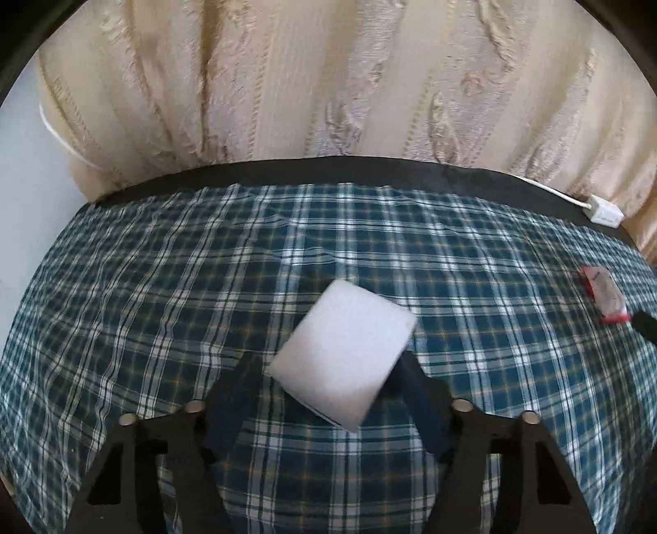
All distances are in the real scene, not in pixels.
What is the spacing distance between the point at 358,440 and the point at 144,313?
159 mm

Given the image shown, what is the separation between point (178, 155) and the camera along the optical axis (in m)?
0.235

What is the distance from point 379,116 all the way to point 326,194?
0.118 meters

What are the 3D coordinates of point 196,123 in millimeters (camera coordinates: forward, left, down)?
(209, 150, -185)

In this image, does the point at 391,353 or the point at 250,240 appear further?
the point at 250,240

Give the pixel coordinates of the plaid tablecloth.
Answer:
(163, 313)

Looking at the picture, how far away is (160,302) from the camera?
0.149 metres

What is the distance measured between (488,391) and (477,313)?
5.4 centimetres

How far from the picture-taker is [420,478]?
0.090 metres

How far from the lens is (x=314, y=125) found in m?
0.235

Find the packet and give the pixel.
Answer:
(603, 295)

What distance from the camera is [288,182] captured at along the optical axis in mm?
242

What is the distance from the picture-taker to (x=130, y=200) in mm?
235

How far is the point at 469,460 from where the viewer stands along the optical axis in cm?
4.8

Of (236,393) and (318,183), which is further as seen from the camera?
(318,183)

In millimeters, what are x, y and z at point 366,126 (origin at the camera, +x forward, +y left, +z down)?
(240, -41, -182)

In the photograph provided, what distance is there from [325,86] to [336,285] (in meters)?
0.212

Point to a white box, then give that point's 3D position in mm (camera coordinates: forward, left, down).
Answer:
(344,353), at (103, -6, 27)

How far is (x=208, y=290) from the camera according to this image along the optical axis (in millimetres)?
157

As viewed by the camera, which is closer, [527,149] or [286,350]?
[286,350]
